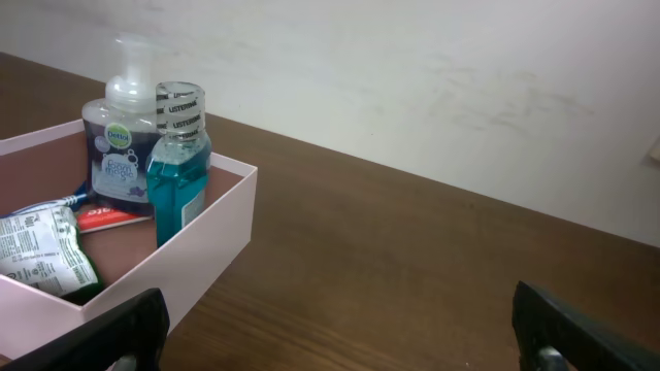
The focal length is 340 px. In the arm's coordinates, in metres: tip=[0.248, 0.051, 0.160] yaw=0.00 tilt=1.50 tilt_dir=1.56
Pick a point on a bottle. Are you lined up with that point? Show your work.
Bottle: at (179, 158)
Going straight down, the gripper lands: below the image
Offset right in the image ~ -0.098 m
Offset up in the image ~ 0.144 m
Image right, in the arm's axes = (cos(yaw), sin(yaw)) = (cos(0.00), sin(0.00)) = (1.000, 0.000)
Image up, in the arm's axes = (-sin(yaw), cos(yaw)) = (0.000, 1.000)
Move = offset right * image right + offset up * image up = -0.098 * (1.000, 0.000) + 0.144 * (0.000, 1.000) = (-0.098, 0.144) m
New position = tip + move = (0.248, 0.051) + (-0.098, 0.144) = (0.150, 0.195) m
Distance to move = sqrt((-0.098)**2 + 0.144**2) = 0.174 m
Lined up (within 0.02 m)? 0.174 >= 0.02, so no
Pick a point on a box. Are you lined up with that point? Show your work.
Box: at (179, 268)
Going straight down, the gripper lands: below the image
Offset right in the image ~ -0.087 m
Offset up in the image ~ 0.115 m
Image right, in the arm's axes = (cos(yaw), sin(yaw)) = (cos(0.00), sin(0.00)) = (1.000, 0.000)
Image up, in the arm's axes = (-sin(yaw), cos(yaw)) = (0.000, 1.000)
Move = offset right * image right + offset up * image up = -0.087 * (1.000, 0.000) + 0.115 * (0.000, 1.000) = (-0.087, 0.115) m
New position = tip + move = (0.248, 0.051) + (-0.087, 0.115) = (0.161, 0.166) m
Distance to move = sqrt((-0.087)**2 + 0.115**2) = 0.144 m
Lined up (within 0.02 m)? 0.144 >= 0.02, so no
